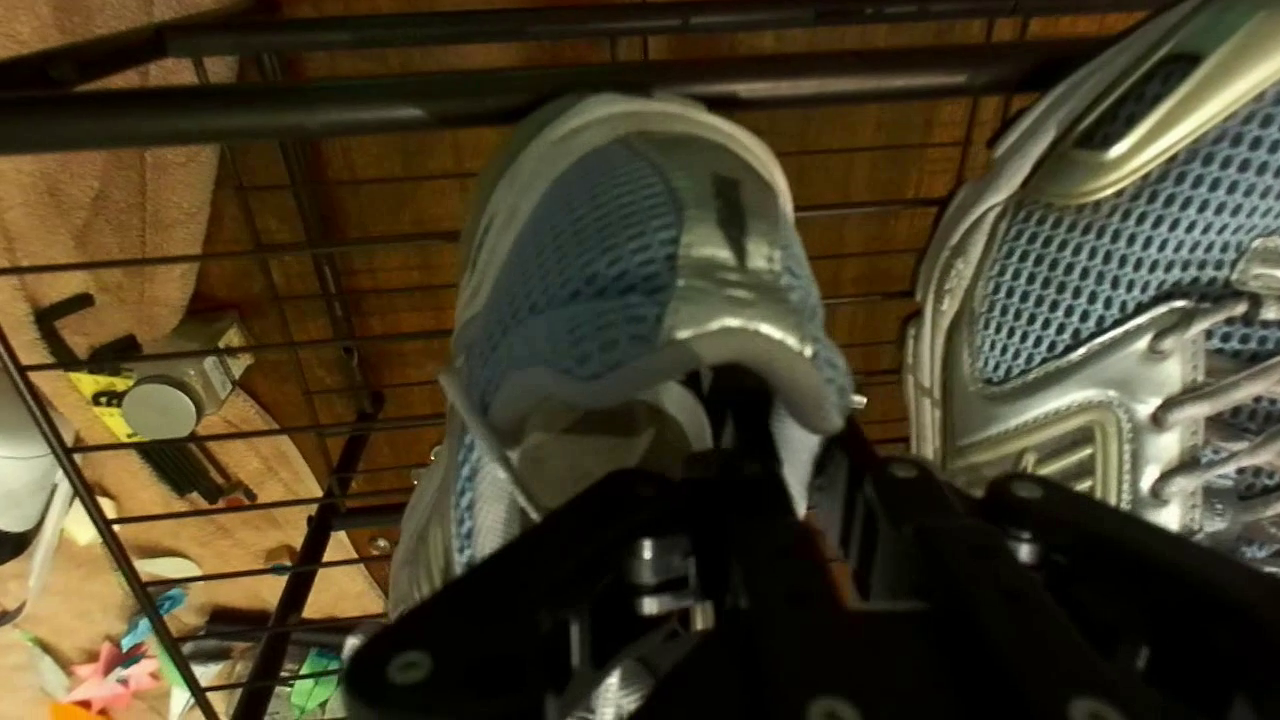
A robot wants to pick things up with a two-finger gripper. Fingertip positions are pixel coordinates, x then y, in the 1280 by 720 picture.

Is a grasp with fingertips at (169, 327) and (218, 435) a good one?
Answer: Yes

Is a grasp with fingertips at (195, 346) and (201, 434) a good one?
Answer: Yes

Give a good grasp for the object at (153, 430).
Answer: [[181, 342], [228, 416]]

